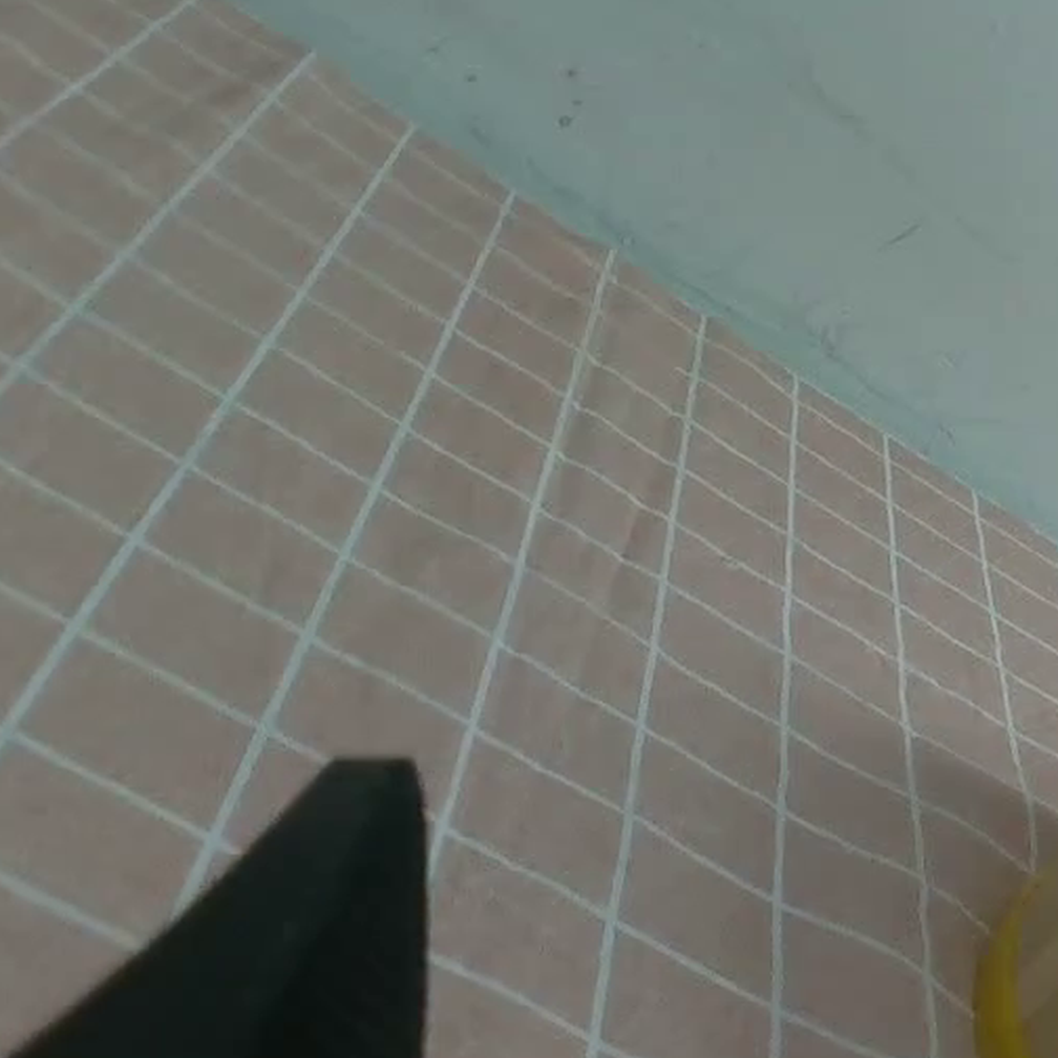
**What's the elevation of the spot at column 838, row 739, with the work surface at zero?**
0 millimeters.

